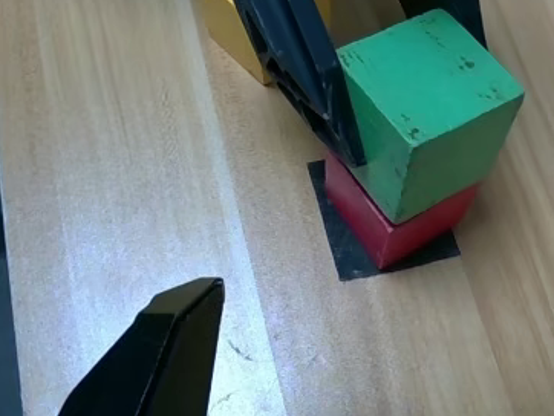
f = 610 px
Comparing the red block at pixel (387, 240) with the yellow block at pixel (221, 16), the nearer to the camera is the red block.
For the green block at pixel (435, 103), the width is 45mm.
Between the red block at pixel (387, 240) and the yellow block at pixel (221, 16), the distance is 118mm.
